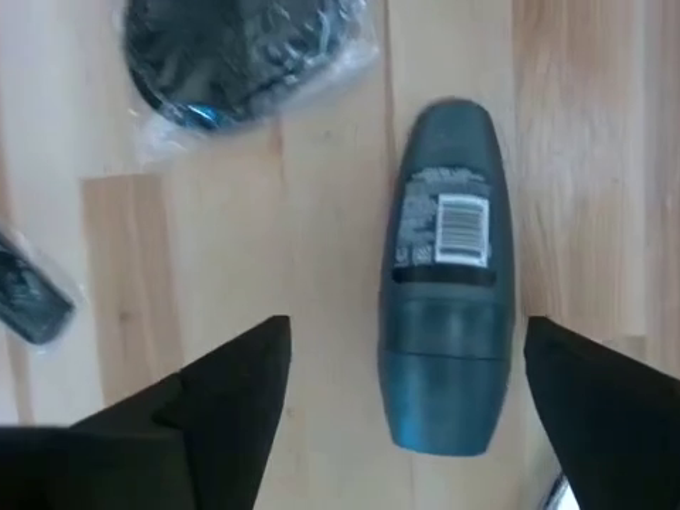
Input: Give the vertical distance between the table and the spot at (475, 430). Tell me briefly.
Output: Its height is 0.04 m.
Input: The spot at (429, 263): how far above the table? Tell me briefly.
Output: Its height is 0.03 m.
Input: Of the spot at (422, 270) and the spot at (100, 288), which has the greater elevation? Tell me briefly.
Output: It's the spot at (422, 270).
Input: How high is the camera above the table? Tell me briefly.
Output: It's 0.18 m up.
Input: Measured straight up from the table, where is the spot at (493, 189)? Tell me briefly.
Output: It's 0.02 m up.
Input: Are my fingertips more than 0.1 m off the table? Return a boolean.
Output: false
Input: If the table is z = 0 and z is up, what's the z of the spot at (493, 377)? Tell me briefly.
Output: Its height is 0.03 m.
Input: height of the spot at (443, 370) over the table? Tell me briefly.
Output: Its height is 0.04 m.
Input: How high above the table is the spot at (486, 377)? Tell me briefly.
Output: Its height is 0.04 m.
